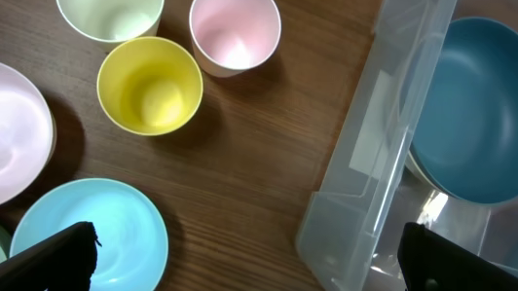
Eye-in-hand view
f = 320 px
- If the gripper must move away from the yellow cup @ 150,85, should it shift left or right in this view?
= right
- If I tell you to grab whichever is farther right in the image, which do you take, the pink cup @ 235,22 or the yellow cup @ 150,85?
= the pink cup
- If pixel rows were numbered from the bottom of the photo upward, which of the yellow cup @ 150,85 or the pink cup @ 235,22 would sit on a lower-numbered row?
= the yellow cup
